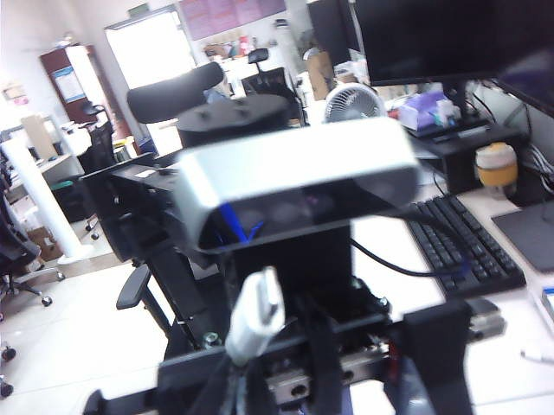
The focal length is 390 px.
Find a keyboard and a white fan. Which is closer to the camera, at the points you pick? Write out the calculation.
Keyboard: pixel (495, 272), depth: about 70.3 cm
White fan: pixel (351, 101), depth: about 136.3 cm
Compare the depths: 70.3 < 136.3
Closer: keyboard
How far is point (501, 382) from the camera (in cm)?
55.1
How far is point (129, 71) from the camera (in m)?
5.528
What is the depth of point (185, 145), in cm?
18.3
